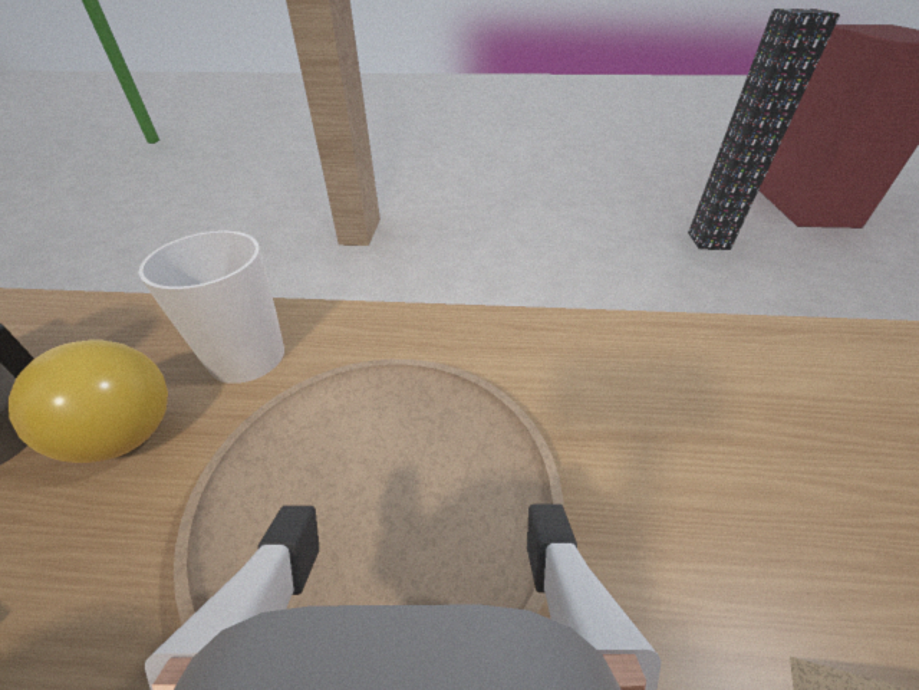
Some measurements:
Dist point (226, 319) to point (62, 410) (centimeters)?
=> about 7 cm
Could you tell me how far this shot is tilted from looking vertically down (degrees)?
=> about 48 deg
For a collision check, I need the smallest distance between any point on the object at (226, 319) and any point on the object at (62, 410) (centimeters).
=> about 2 cm
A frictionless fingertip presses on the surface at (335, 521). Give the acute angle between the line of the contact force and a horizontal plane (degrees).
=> about 90 deg
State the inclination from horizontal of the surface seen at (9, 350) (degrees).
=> about 90 deg
